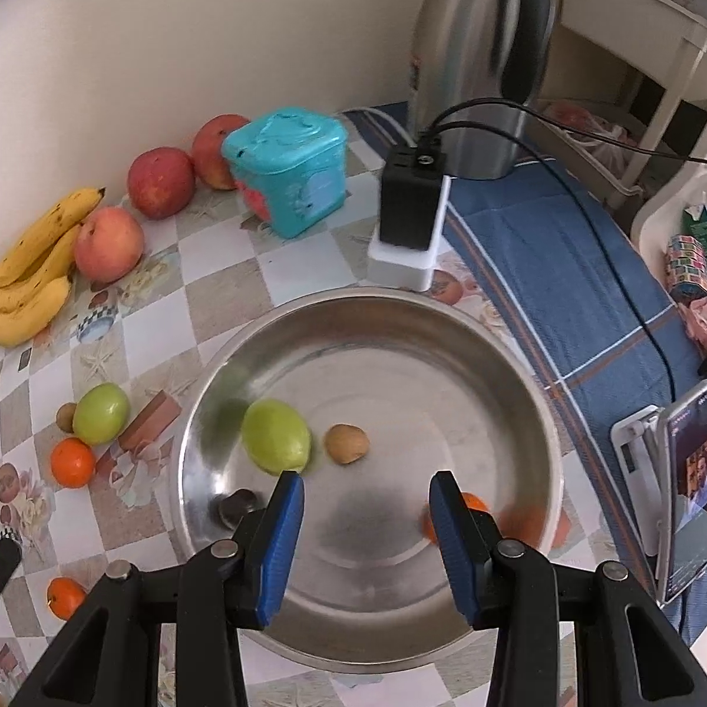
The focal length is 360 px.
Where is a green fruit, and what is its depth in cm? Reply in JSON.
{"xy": [275, 434], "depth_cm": 19.6}
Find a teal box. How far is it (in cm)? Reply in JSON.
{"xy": [288, 157], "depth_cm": 20.5}
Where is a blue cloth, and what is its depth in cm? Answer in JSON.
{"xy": [517, 229], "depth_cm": 28.5}
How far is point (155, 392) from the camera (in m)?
0.240
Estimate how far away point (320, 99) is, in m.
0.326
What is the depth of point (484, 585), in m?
0.067
